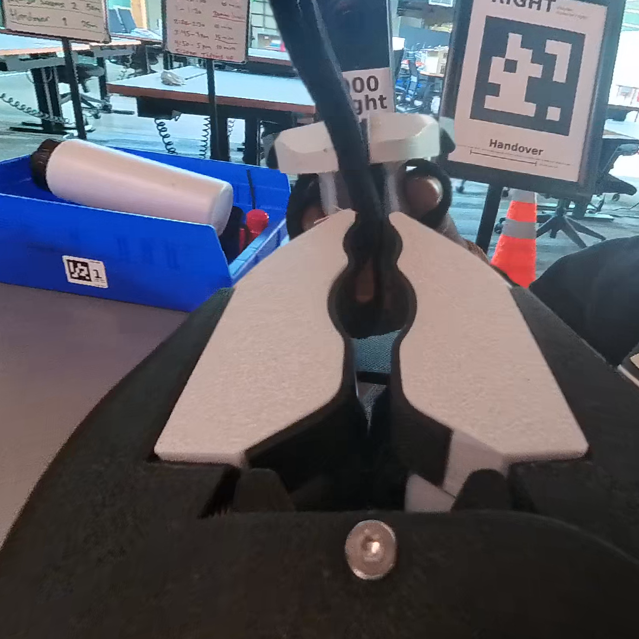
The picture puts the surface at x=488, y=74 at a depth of 55.3 cm.
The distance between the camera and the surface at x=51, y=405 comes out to 35.7 cm.
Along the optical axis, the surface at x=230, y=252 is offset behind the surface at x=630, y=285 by 24.3 cm.
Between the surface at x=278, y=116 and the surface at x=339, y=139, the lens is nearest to the surface at x=339, y=139.
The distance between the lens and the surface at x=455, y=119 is 57.1 cm.
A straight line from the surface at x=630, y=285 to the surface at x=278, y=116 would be 167.1 cm long.
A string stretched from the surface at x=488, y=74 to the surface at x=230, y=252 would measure 44.0 cm.
